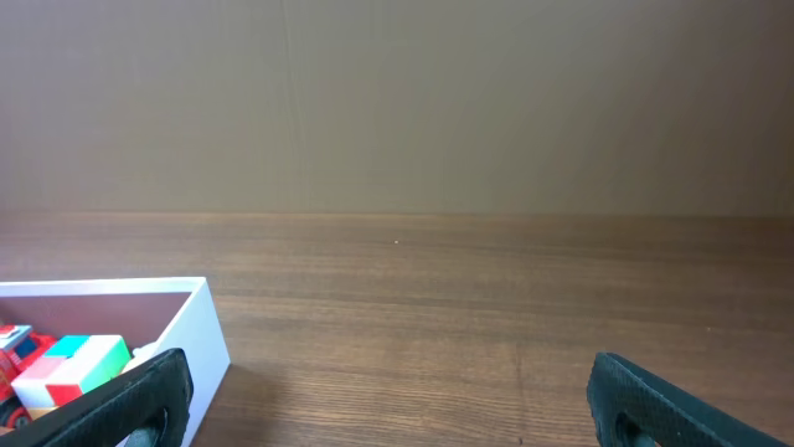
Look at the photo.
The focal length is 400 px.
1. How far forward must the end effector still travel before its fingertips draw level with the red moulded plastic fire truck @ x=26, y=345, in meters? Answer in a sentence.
Along the gripper's pointing direction, the red moulded plastic fire truck @ x=26, y=345 lies ahead of the fingertips by 0.166 meters.
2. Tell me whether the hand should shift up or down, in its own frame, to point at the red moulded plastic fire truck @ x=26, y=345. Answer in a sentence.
In the gripper's frame, the vertical direction toward the red moulded plastic fire truck @ x=26, y=345 is down.
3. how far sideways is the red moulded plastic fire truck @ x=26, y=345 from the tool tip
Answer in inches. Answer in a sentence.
The lateral offset of the red moulded plastic fire truck @ x=26, y=345 from the gripper fingertips is 11.1 inches to the left.
